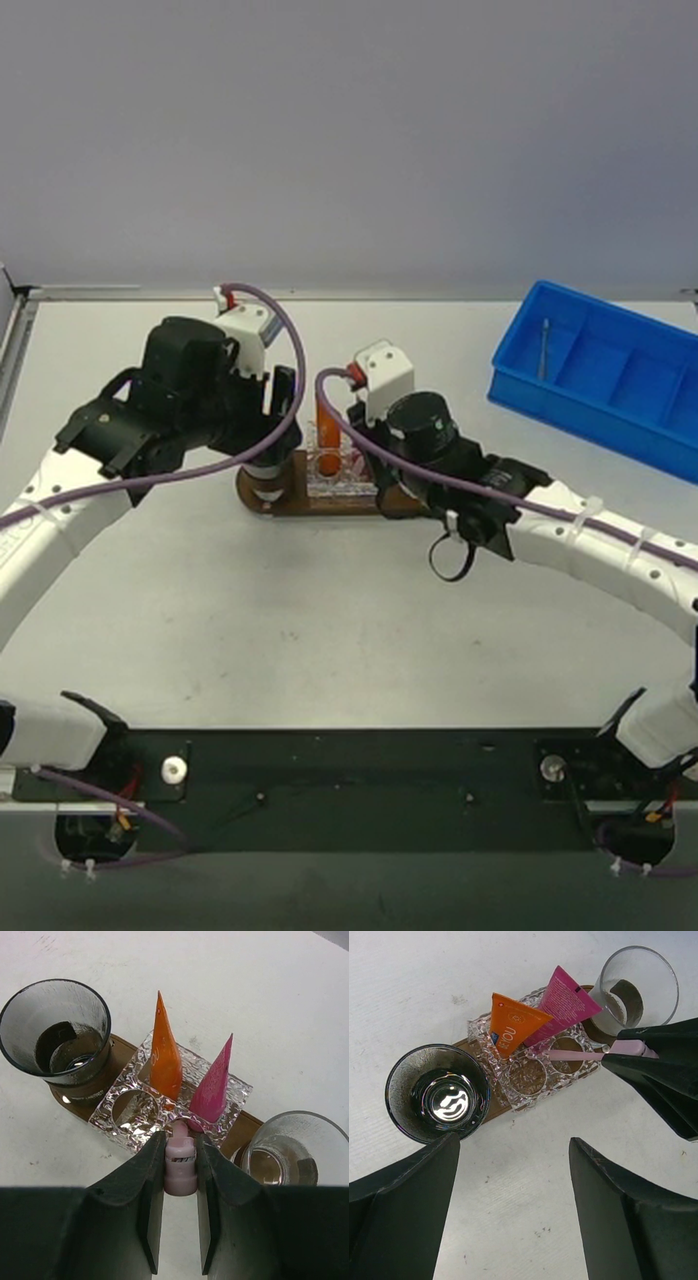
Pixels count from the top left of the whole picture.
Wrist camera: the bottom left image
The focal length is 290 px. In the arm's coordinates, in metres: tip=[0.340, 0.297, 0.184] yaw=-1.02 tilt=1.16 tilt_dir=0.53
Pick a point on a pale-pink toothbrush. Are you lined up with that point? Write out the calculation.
Pale-pink toothbrush: pixel (181, 1165)
Going straight down, the gripper lands at: (180, 1140)
Error right in the picture ≈ -0.001 m
Error up in the picture ≈ -0.015 m
Picture right, in the arm's axes = (cos(yaw), sin(yaw)) = (cos(-1.02), sin(-1.02)) = (0.523, -0.852)
Picture up, in the arm's axes = (-sin(yaw), cos(yaw)) = (0.852, 0.523)
Move = error right × picture right + error up × picture up = -0.001 × (0.523, -0.852) + (-0.015) × (0.852, 0.523) = (-0.013, -0.007) m
Goal = tip + move = (0.340, 0.297) + (-0.013, -0.007) = (0.327, 0.290) m
Length of the move = √((-0.013)² + (-0.007)²) = 0.015 m
Lined up (within 0.02 m)? 0.015 < 0.02, so yes
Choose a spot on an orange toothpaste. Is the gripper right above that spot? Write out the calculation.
Orange toothpaste: pixel (165, 1058)
Going straight down, the gripper lands at: (180, 1140)
Error right in the picture ≈ -0.010 m
Error up in the picture ≈ 0.064 m
Picture right, in the arm's axes = (cos(yaw), sin(yaw)) = (cos(-1.02), sin(-1.02)) = (0.523, -0.852)
Picture up, in the arm's axes = (-sin(yaw), cos(yaw)) = (0.852, 0.523)
Move = error right × picture right + error up × picture up = -0.010 × (0.523, -0.852) + 0.064 × (0.852, 0.523) = (0.049, 0.042) m
Goal = tip + move = (0.340, 0.297) + (0.049, 0.042) = (0.389, 0.339) m
Length of the move = √(0.049² + 0.042²) = 0.065 m
Lined up (within 0.02 m)? 0.065 ≥ 0.02, so no
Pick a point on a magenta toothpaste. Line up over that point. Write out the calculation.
Magenta toothpaste: pixel (213, 1084)
Going straight down, the gripper lands at: (180, 1140)
Error right in the picture ≈ 0.022 m
Error up in the picture ≈ 0.041 m
Picture right, in the arm's axes = (cos(yaw), sin(yaw)) = (cos(-1.02), sin(-1.02)) = (0.523, -0.852)
Picture up, in the arm's axes = (-sin(yaw), cos(yaw)) = (0.852, 0.523)
Move = error right × picture right + error up × picture up = 0.022 × (0.523, -0.852) + 0.041 × (0.852, 0.523) = (0.046, 0.003) m
Goal = tip + move = (0.340, 0.297) + (0.046, 0.003) = (0.386, 0.300) m
Length of the move = √(0.046² + 0.003²) = 0.046 m
Lined up before moving (within 0.02 m)? 0.046 ≥ 0.02, so no
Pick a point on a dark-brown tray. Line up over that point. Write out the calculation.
Dark-brown tray: pixel (246, 1126)
Going straight down, the gripper lands at: (180, 1140)
Error right in the picture ≈ 0.078 m
Error up in the picture ≈ 0.043 m
Picture right, in the arm's axes = (cos(yaw), sin(yaw)) = (cos(-1.02), sin(-1.02)) = (0.523, -0.852)
Picture up, in the arm's axes = (-sin(yaw), cos(yaw)) = (0.852, 0.523)
Move = error right × picture right + error up × picture up = 0.078 × (0.523, -0.852) + 0.043 × (0.852, 0.523) = (0.077, -0.044) m
Goal = tip + move = (0.340, 0.297) + (0.077, -0.044) = (0.417, 0.253) m
Length of the move = √(0.077² + (-0.044)²) = 0.089 m
Lined up before moving (within 0.02 m)? 0.089 ≥ 0.02, so no
